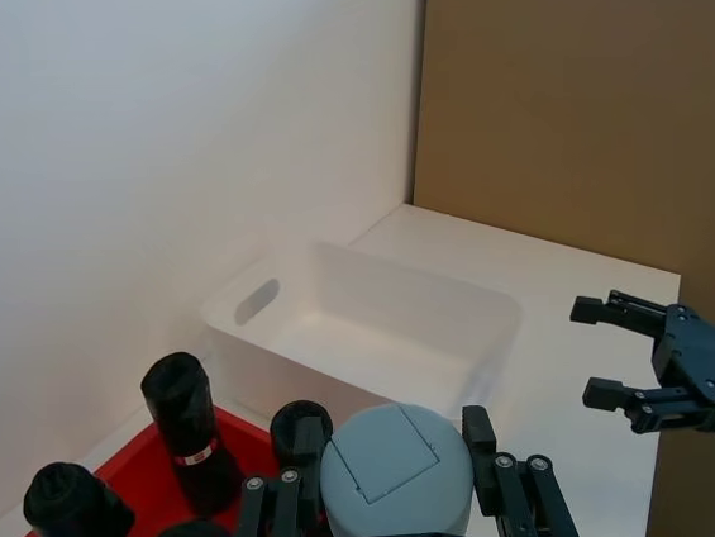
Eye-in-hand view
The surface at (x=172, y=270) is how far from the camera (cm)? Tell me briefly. The camera is separated from the surface at (x=172, y=270) by 53.8 cm.
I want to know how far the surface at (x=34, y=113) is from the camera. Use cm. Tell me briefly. The distance between the lens and the surface at (x=34, y=113) is 37.8 cm.
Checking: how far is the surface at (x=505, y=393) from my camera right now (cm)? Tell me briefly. In this image, the depth of the surface at (x=505, y=393) is roughly 56.3 cm.
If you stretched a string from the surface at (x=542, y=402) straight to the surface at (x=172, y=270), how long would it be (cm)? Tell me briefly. The surface at (x=172, y=270) lies at a distance from the surface at (x=542, y=402) of about 42.9 cm.
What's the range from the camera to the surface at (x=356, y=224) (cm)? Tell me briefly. The z-distance from the camera to the surface at (x=356, y=224) is 85.3 cm.
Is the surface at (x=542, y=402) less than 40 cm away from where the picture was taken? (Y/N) N.
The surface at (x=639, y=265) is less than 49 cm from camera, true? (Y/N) N.
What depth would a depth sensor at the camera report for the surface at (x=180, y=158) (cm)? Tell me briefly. Relative to the camera, the surface at (x=180, y=158) sits at a depth of 50.4 cm.
